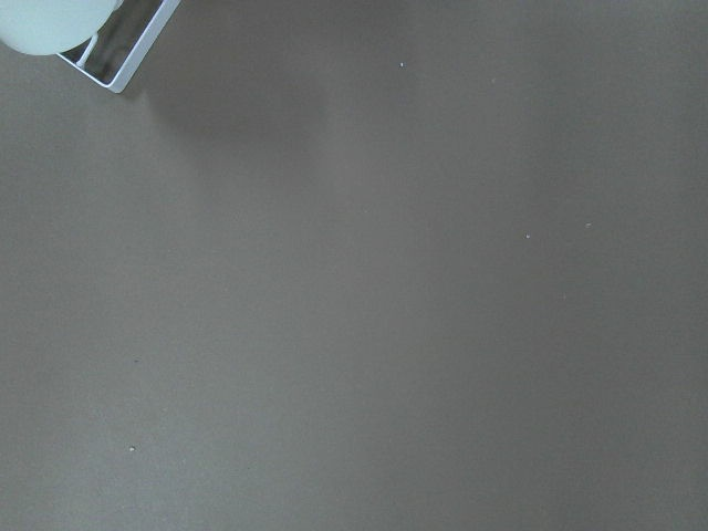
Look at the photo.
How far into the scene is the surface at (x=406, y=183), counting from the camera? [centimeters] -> 33.5 cm
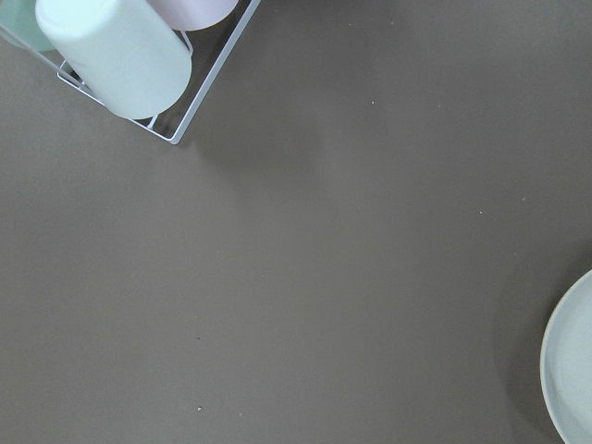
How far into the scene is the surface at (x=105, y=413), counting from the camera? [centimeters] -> 38.9 cm
